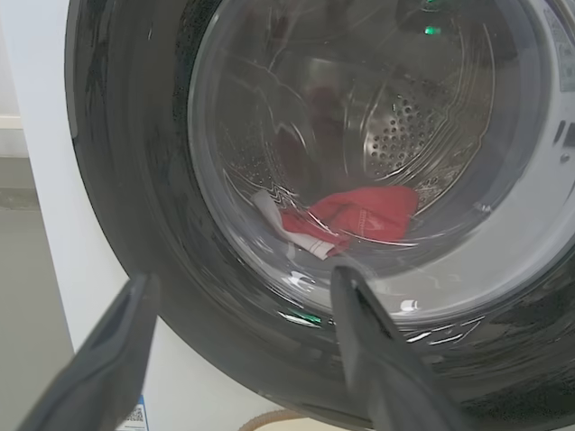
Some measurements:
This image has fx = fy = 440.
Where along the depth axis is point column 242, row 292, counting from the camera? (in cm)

39.9

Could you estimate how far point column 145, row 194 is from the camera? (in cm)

35.5

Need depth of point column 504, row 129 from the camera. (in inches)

15.4

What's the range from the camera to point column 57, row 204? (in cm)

37.5

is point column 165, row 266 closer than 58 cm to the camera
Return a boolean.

true

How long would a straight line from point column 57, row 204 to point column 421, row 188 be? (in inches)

13.4

